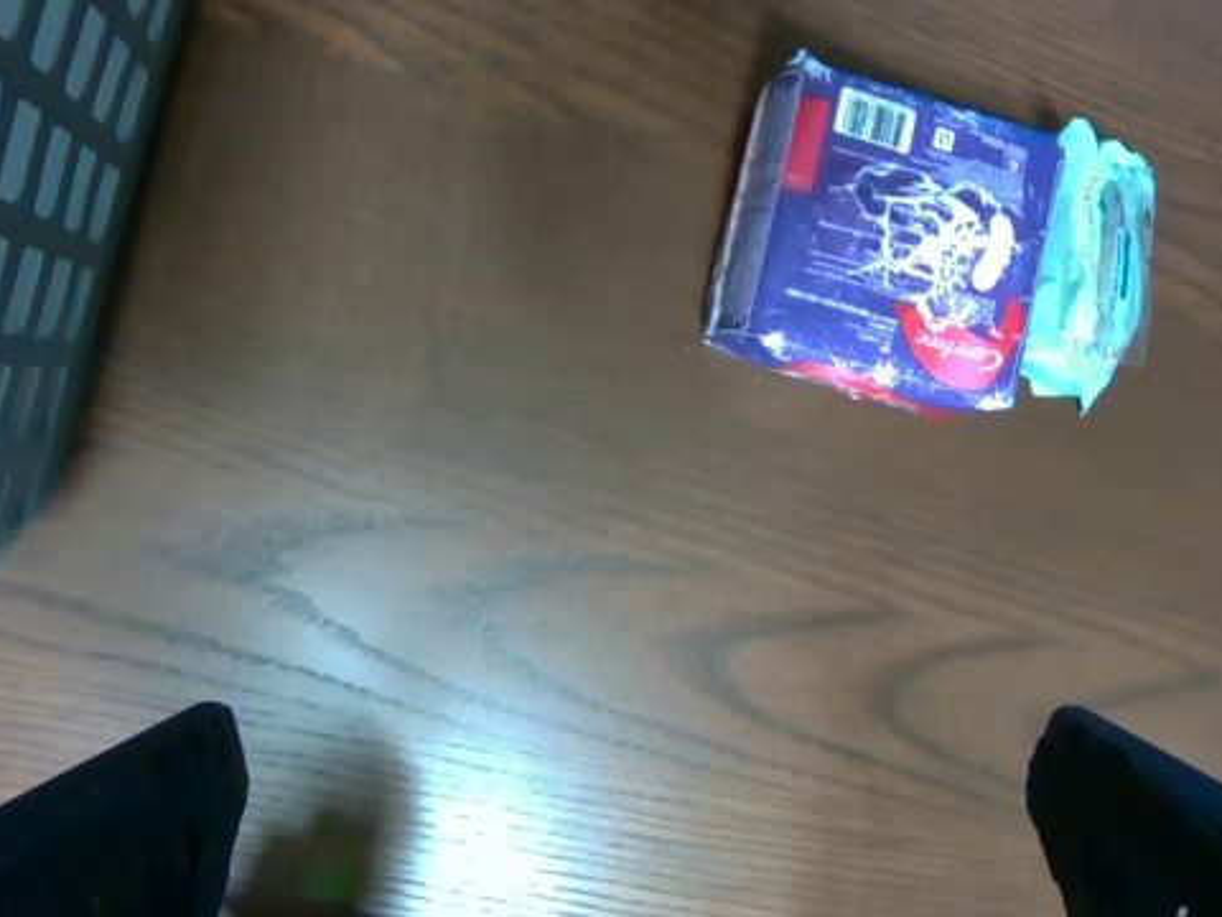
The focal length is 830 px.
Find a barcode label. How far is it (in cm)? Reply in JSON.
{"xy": [877, 126], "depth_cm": 32.7}
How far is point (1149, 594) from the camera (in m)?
0.43
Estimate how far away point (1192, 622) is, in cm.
43.9
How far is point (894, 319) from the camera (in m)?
0.34
